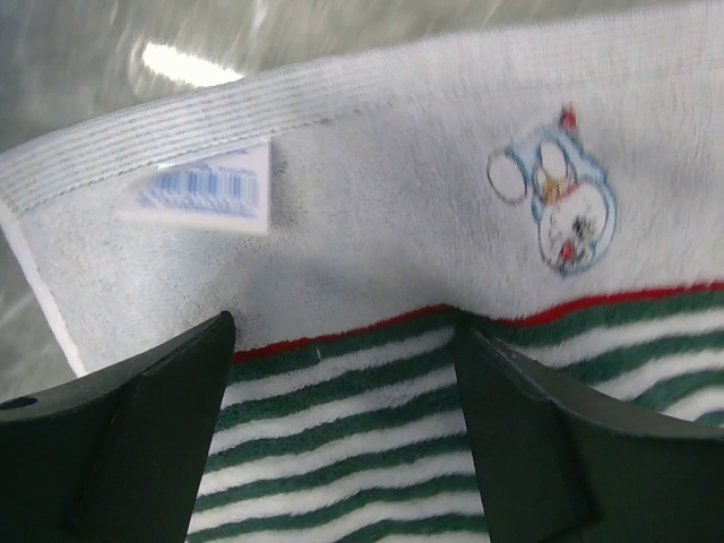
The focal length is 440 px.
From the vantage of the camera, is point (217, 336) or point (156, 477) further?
point (217, 336)

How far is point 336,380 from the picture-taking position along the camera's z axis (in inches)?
6.18

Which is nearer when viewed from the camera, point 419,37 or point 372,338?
point 419,37

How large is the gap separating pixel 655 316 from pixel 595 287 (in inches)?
0.97

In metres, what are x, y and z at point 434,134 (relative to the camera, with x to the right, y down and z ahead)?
(0.023, -0.043, 0.134)

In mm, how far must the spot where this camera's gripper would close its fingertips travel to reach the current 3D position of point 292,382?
29

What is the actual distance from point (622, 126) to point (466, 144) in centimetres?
4.9

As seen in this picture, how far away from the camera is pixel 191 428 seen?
11.4cm

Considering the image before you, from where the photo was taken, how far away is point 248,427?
0.161 m

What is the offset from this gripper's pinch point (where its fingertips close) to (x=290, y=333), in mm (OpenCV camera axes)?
(-18, 2, 2)

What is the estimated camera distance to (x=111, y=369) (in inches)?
3.84

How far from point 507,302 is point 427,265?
31mm

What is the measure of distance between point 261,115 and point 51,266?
0.084 metres

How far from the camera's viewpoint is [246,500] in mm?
170

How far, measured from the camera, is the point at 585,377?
0.155m

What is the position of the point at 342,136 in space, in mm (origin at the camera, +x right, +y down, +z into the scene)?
(-5, -42, 134)

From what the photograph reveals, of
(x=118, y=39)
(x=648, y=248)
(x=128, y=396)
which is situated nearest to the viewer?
(x=128, y=396)

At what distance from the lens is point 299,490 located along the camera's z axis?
0.554ft

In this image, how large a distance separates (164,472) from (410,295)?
0.285 ft

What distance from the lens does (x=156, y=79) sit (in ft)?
0.424

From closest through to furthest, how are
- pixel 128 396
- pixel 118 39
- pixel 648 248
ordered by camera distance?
pixel 128 396, pixel 118 39, pixel 648 248

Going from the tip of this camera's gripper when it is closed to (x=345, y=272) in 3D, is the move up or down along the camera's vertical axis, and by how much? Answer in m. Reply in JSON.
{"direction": "up", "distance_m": 0.018}

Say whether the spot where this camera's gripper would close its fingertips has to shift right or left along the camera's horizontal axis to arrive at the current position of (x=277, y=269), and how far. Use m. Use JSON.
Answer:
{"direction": "left", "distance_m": 0.021}

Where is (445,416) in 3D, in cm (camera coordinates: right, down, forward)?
(3.1, 5.2, 16.1)

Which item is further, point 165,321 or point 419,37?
point 165,321

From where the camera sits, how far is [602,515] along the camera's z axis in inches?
2.46

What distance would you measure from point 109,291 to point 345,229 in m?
0.081
